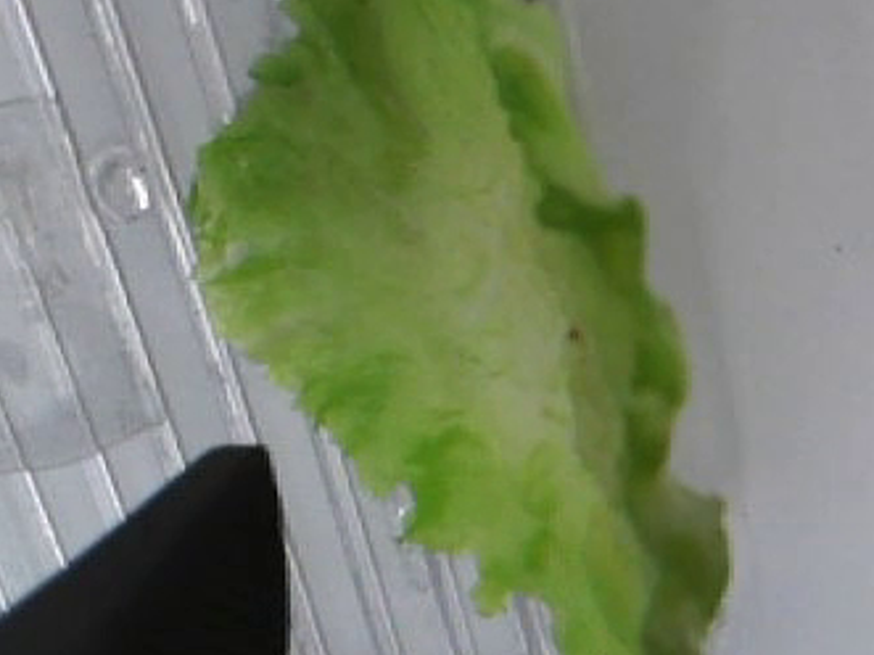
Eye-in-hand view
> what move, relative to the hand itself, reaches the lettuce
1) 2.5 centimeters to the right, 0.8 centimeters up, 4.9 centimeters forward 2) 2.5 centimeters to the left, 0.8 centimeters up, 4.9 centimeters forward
2)
